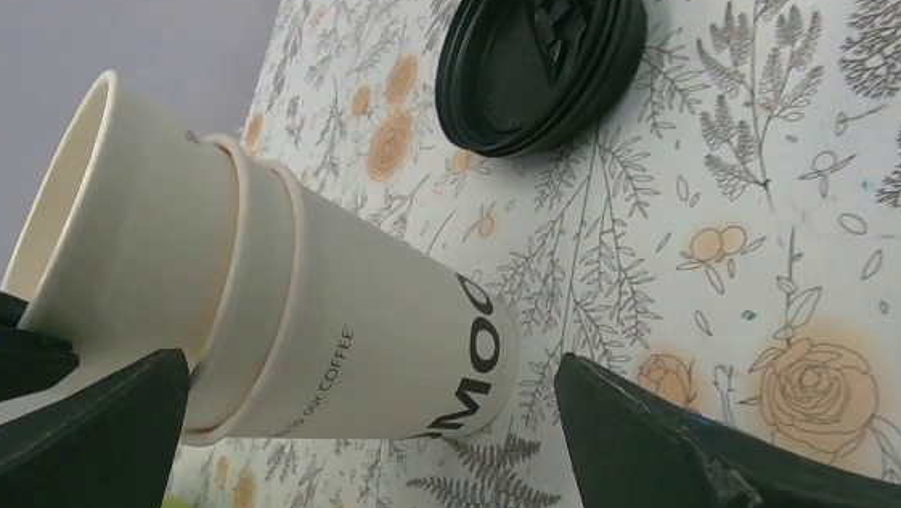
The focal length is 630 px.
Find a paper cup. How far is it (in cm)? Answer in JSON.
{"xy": [121, 259], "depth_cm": 13.6}
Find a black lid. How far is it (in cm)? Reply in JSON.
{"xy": [542, 52], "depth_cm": 24.0}
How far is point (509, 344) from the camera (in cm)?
23.3
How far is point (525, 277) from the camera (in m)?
0.24
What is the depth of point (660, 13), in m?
0.23
